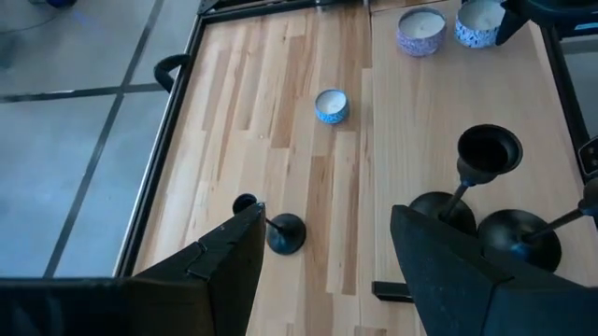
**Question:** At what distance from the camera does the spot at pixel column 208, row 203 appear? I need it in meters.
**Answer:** approx. 0.58 m

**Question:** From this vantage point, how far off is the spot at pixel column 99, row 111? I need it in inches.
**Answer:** approx. 85 in

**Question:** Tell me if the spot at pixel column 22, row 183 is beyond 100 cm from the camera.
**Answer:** yes

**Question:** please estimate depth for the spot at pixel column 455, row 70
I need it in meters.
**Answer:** approx. 0.39 m

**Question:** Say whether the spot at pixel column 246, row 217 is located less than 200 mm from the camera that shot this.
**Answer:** yes

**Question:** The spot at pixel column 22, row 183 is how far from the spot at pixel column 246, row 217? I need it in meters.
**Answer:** approx. 2.73 m

